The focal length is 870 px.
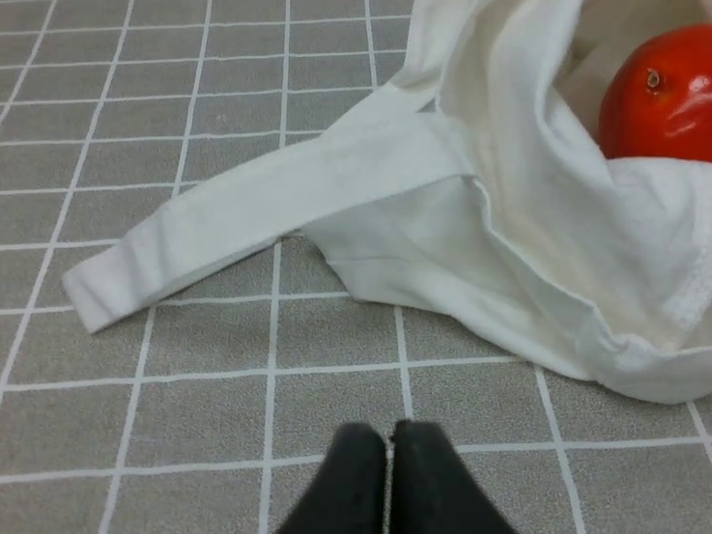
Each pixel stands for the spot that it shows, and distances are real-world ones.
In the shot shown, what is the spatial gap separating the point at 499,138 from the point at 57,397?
174 millimetres

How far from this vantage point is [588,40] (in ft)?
1.28

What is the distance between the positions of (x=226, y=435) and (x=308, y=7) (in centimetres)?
31.7

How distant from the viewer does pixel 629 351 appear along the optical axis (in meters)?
0.26

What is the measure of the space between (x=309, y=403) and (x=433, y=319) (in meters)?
0.06

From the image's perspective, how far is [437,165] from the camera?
10.63 inches

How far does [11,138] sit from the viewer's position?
426mm

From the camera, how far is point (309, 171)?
10.45 inches

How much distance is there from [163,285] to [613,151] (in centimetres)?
18.1

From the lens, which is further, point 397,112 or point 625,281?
point 397,112

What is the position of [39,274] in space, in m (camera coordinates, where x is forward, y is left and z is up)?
(0.351, 0.126, -0.003)

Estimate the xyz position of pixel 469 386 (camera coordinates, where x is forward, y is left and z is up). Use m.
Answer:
(0.303, -0.039, -0.042)

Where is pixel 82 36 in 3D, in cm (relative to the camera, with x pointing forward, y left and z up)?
(50.4, 15.6, 13.2)

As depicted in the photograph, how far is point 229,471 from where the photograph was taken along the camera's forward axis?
27.9cm

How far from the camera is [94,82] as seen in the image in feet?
1.52

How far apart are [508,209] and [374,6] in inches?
11.21

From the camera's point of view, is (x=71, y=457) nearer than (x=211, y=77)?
Yes

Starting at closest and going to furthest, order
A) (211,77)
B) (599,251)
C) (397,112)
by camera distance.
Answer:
(599,251)
(397,112)
(211,77)

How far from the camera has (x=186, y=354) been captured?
316mm

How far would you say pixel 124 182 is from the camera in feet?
1.30

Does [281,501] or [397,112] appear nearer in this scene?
[281,501]

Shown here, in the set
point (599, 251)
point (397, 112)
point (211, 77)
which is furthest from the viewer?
point (211, 77)

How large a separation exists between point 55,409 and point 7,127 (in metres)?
0.19
